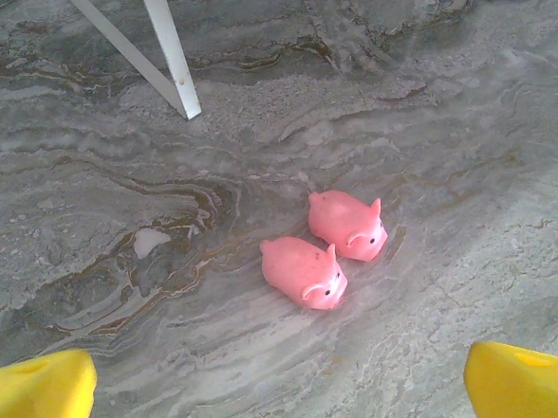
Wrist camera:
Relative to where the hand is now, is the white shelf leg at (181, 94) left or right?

Left

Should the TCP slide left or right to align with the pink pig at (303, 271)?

Right

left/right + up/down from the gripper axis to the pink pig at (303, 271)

Right by 1.4 cm and down by 3.0 cm

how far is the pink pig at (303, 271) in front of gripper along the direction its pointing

Around 9.2 cm

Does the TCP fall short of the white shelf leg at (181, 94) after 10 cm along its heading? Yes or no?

Yes

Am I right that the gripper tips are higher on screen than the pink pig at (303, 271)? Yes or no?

No

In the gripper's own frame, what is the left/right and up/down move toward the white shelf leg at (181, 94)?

Left by 6.1 cm and up by 4.6 cm

